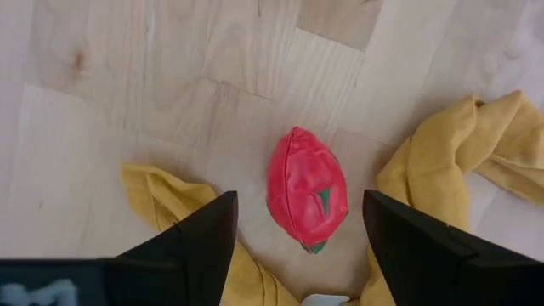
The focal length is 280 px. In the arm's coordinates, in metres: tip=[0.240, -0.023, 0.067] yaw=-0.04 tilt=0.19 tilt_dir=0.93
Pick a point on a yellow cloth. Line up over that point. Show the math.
Yellow cloth: at (463, 161)
Spot straight below the gripper: (284, 174)
Error right in the picture: about 0.117 m
Error up in the picture: about 0.002 m
Picture right, in the arm's axes = (cos(yaw), sin(yaw)) = (cos(-0.04), sin(-0.04)) = (0.999, -0.040)
Picture up, in the arm's axes = (-sin(yaw), cos(yaw)) = (0.040, 0.999)
Move = error right * picture right + error up * picture up = 0.117 * (0.999, -0.040) + 0.002 * (0.040, 0.999) = (0.117, -0.003) m
New position = tip + move = (0.240, -0.023) + (0.117, -0.003) = (0.357, -0.026) m
Distance to move = sqrt(0.117^2 + (-0.003)^2) = 0.117 m
Lined up before moving (within 0.02 m)? 0.117 >= 0.02, so no
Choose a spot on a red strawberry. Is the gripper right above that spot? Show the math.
Red strawberry: at (308, 189)
Spot straight below the gripper: (284, 174)
Error right in the picture: about 0.012 m
Error up in the picture: about -0.007 m
Picture right, in the arm's axes = (cos(yaw), sin(yaw)) = (cos(-0.04), sin(-0.04)) = (0.999, -0.040)
Picture up, in the arm's axes = (-sin(yaw), cos(yaw)) = (0.040, 0.999)
Move = error right * picture right + error up * picture up = 0.012 * (0.999, -0.040) + (-0.007) * (0.040, 0.999) = (0.012, -0.007) m
New position = tip + move = (0.240, -0.023) + (0.012, -0.007) = (0.252, -0.030) m
Distance to move = sqrt(0.012^2 + (-0.007)^2) = 0.014 m
Lined up (within 0.02 m)? 0.014 < 0.02, so yes
